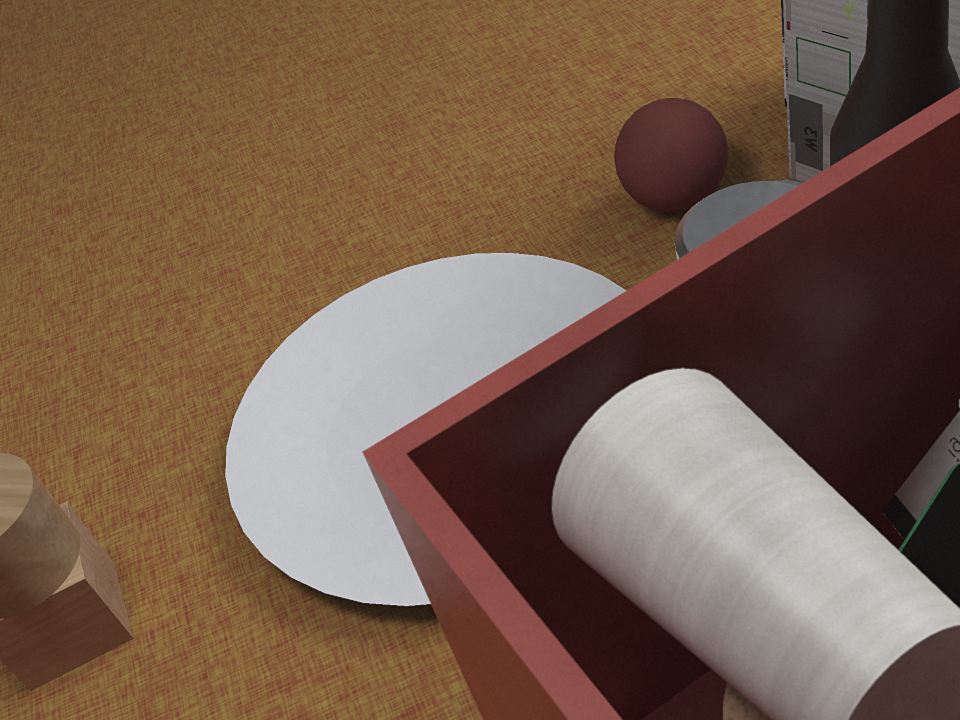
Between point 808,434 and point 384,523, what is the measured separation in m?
0.237

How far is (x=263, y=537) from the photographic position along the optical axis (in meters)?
0.575

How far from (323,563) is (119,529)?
0.137 metres

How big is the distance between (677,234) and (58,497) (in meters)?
0.378

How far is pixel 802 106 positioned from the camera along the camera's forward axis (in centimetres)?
66.1

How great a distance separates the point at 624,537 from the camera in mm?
301

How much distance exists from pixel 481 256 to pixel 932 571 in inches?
14.57

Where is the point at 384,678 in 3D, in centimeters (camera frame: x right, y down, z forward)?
(-4.4, 14.5, 52.3)

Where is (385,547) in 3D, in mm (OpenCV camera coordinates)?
(-47, 92, 564)

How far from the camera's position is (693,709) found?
478mm

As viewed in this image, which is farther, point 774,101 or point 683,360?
point 774,101

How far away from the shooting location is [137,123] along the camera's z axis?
0.934 m

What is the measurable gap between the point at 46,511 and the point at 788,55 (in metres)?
0.459

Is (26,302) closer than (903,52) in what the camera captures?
No

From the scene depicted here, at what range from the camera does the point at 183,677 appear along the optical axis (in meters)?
0.548

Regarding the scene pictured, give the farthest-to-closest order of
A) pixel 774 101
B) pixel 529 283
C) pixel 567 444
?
pixel 774 101
pixel 529 283
pixel 567 444

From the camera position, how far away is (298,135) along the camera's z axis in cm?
86.7

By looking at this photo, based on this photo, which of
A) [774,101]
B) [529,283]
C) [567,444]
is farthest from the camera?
[774,101]

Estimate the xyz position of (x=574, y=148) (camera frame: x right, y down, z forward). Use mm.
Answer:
(64, -144, 778)

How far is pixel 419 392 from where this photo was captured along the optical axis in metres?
0.641

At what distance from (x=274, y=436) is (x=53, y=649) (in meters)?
0.155

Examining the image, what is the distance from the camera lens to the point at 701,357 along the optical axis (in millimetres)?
366

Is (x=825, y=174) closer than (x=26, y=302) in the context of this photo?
Yes
